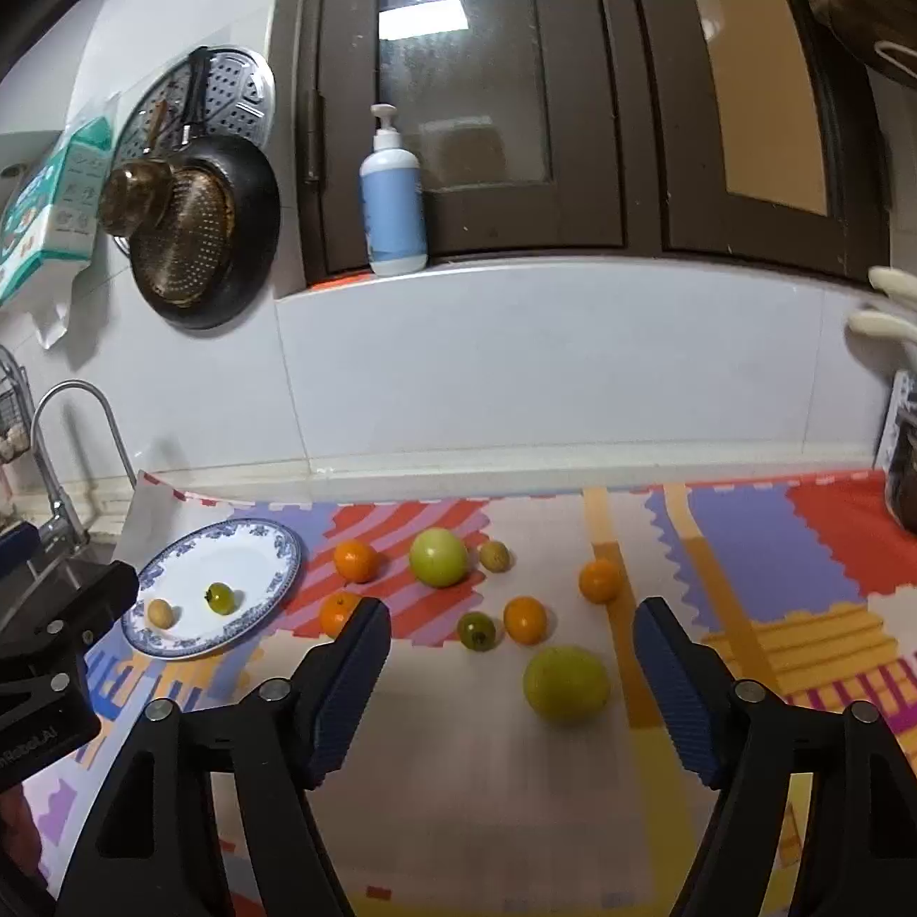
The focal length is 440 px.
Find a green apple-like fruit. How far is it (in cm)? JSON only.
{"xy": [436, 555], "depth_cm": 34.6}
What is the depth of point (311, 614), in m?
0.331
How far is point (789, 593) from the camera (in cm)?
31.2
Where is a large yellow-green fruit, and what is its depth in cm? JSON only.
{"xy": [566, 679], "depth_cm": 22.3}
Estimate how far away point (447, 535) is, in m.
0.355
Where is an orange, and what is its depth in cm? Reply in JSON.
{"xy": [526, 618], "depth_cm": 29.2}
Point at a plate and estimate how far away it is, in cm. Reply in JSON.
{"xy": [252, 555], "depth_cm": 39.8}
